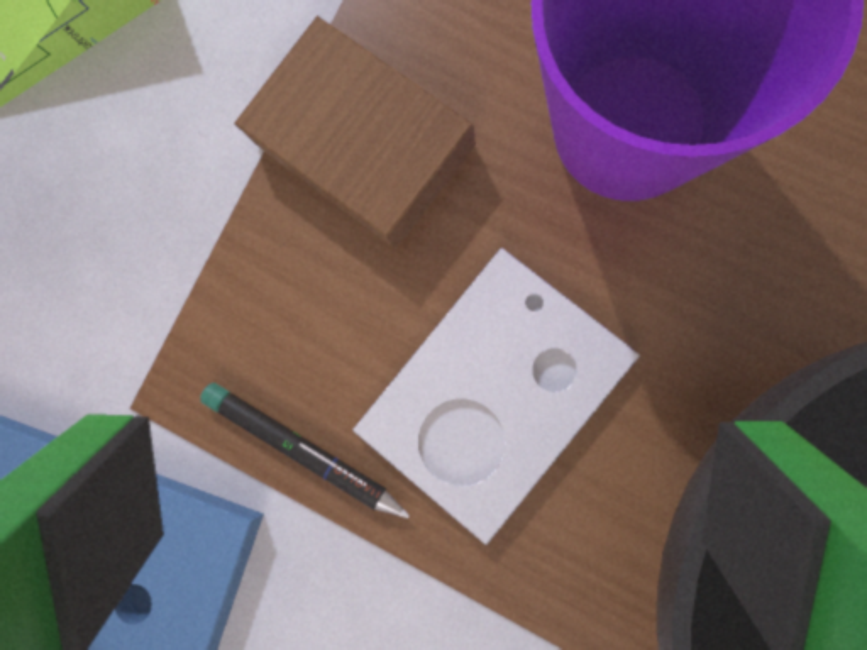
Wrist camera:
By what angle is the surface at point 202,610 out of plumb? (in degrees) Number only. 90
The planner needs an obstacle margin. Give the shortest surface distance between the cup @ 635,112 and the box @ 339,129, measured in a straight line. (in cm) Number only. 2.8
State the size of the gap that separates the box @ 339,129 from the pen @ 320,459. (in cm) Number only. 8.3
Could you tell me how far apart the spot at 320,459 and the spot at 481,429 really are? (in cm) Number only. 6.3
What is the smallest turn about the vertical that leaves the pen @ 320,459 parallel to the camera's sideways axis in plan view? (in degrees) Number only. 30
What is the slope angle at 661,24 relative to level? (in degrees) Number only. 81
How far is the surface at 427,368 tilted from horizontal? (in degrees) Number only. 0
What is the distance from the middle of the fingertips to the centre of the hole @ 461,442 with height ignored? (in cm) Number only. 0.8
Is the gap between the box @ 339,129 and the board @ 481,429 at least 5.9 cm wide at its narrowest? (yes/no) No
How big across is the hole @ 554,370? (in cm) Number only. 1.7
